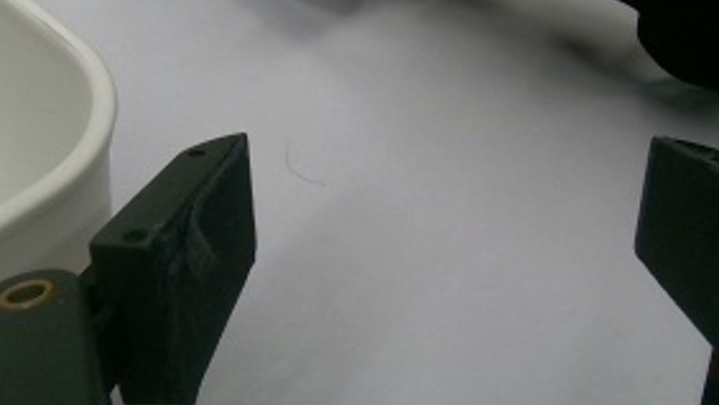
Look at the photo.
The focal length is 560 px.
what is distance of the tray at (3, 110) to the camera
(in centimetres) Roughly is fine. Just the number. 12
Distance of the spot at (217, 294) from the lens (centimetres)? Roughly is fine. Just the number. 8
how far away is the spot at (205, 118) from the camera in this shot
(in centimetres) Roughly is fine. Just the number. 21
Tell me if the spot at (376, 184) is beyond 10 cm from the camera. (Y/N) Y
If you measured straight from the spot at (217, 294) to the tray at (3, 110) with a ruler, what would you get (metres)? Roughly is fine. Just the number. 0.07
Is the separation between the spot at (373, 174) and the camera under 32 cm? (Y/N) Y
